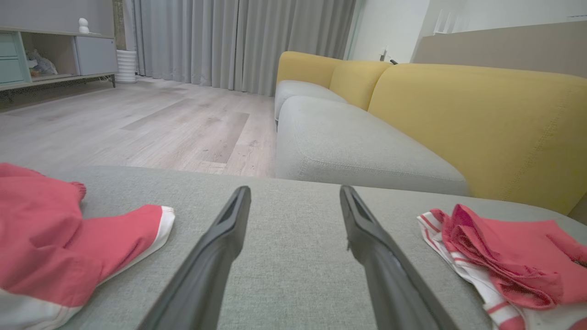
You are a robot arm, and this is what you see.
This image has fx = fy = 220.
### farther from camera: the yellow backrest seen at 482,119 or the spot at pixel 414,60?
spot at pixel 414,60

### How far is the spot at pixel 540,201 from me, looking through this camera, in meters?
0.609

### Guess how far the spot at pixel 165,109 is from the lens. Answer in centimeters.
190.5

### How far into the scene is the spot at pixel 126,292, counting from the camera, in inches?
6.5

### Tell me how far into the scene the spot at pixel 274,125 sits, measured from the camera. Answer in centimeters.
202.5

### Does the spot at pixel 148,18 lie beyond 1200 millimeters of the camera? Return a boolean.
true

